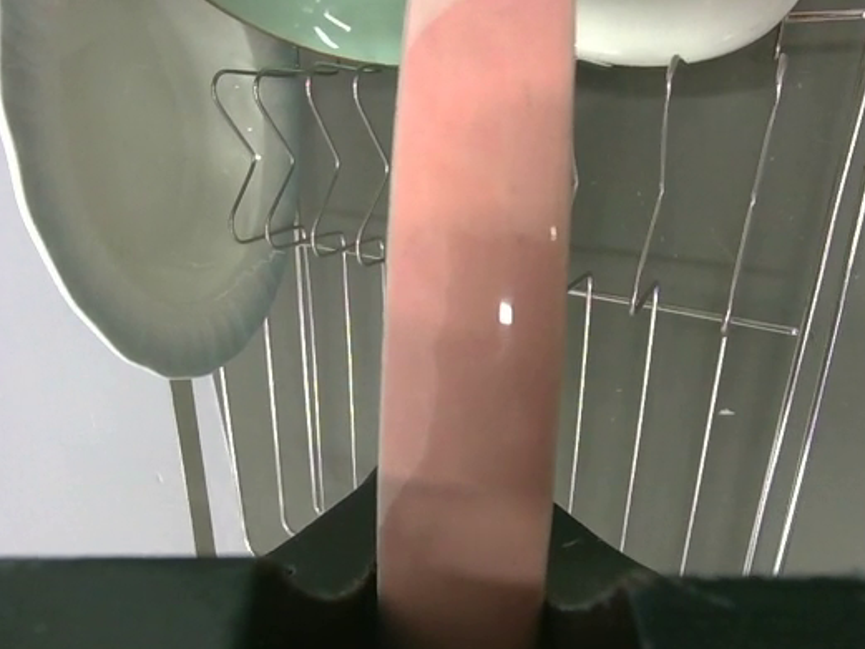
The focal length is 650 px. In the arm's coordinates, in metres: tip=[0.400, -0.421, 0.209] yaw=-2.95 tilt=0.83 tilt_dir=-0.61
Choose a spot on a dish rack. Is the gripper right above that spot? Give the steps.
Dish rack: pixel (709, 283)
Spot straight below the gripper: (704, 306)
Offset right in the image ≈ 0.001 m
Offset up in the image ≈ 0.011 m
Image right, in the arm's axes = (cos(yaw), sin(yaw)) = (cos(-2.95), sin(-2.95)) = (-0.982, -0.190)
Image up, in the arm's axes = (-sin(yaw), cos(yaw)) = (0.190, -0.982)
Move = offset right * image right + offset up * image up = 0.001 * (-0.982, -0.190) + 0.011 * (0.190, -0.982) = (0.001, -0.011) m
Target = tip + move = (0.400, -0.421) + (0.001, -0.011) = (0.401, -0.432) m
Length of the move = sqrt(0.001^2 + (-0.011)^2) = 0.011 m
Lined up (within 0.02 m)? 0.011 < 0.02, so yes
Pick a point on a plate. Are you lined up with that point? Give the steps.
Plate: pixel (127, 158)
Spot straight below the gripper: (704, 306)
Offset right in the image ≈ -0.146 m
Offset up in the image ≈ 0.065 m
Image right, in the arm's axes = (cos(yaw), sin(yaw)) = (cos(-2.95), sin(-2.95)) = (-0.982, -0.190)
Image up, in the arm's axes = (-sin(yaw), cos(yaw)) = (0.190, -0.982)
Move = offset right * image right + offset up * image up = -0.146 * (-0.982, -0.190) + 0.065 * (0.190, -0.982) = (0.156, -0.036) m
Target = tip + move = (0.400, -0.421) + (0.156, -0.036) = (0.556, -0.457) m
Length of the move = sqrt(0.156^2 + (-0.036)^2) = 0.160 m
Lined up (within 0.02 m)? 0.160 >= 0.02, so no
